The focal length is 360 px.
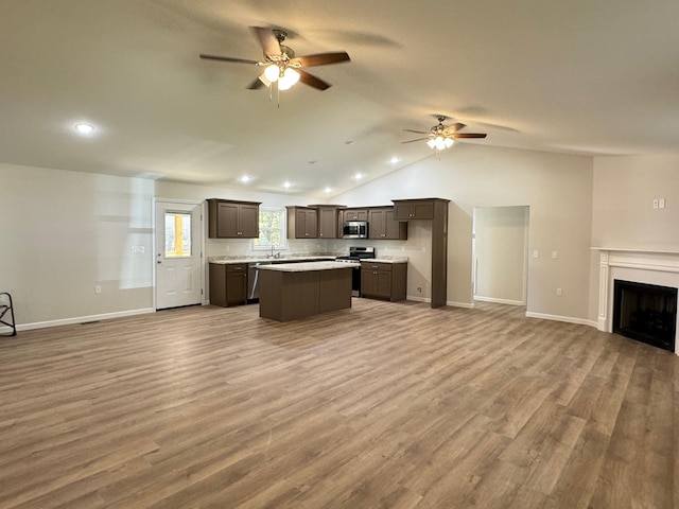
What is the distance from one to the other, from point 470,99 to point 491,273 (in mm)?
5390

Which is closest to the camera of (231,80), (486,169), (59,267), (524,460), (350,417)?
(524,460)

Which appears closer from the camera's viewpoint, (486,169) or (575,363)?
(575,363)

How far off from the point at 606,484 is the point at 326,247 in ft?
27.8

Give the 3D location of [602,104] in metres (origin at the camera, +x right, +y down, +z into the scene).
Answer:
(2.24, -1.28, 3.09)

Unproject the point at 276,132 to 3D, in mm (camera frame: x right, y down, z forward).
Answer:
(-978, -1899, 5621)

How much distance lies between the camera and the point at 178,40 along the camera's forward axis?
10.9 ft

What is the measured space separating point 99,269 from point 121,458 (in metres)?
4.82

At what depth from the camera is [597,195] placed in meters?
5.90

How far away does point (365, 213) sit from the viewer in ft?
29.7

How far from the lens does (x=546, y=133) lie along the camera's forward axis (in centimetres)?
446

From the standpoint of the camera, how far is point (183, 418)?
2.91 m

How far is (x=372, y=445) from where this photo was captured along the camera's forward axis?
2.55 m

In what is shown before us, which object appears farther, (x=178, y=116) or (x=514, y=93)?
(x=178, y=116)

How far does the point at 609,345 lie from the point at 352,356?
361 centimetres

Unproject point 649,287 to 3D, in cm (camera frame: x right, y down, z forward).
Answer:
(434, 47, 507)

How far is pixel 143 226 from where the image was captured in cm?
679

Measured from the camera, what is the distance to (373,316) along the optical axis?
6.65 m

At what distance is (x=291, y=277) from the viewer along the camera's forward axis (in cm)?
624

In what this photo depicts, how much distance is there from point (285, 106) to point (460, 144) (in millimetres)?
4236

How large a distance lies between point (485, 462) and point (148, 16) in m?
4.22

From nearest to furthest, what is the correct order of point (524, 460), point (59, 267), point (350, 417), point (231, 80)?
1. point (524, 460)
2. point (350, 417)
3. point (231, 80)
4. point (59, 267)

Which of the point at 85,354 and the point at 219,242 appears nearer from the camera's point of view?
the point at 85,354
